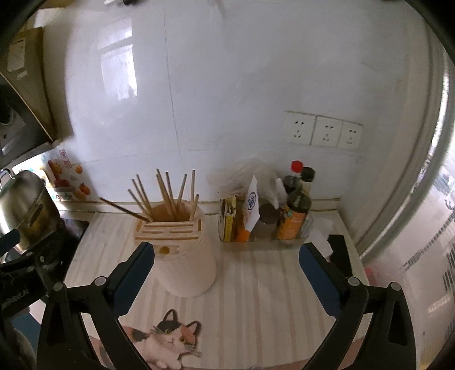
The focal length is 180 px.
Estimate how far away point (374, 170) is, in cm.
39.4
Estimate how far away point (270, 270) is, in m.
0.417
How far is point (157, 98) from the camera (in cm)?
33.4
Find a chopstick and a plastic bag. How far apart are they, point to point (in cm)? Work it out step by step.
Chopstick: pixel (141, 217), depth ≈ 30.1 cm
Plastic bag: pixel (229, 181), depth ≈ 45.9 cm
Gap across the image ≈ 18.6 cm
Depth gap = 45.9 − 30.1 = 15.8 cm
Straight-line distance = √(gap across the image² + depth gap²) = √(18.6² + 15.8²) = 24.4 cm
